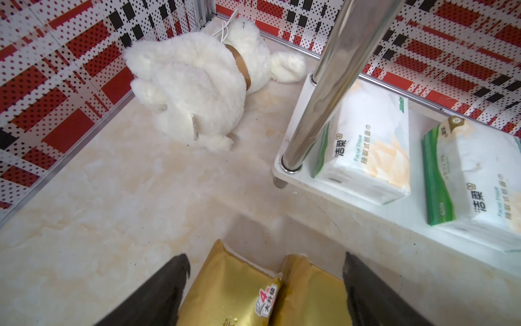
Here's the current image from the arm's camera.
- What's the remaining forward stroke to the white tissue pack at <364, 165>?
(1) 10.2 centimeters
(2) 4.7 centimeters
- 1
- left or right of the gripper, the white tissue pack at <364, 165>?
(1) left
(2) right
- 2
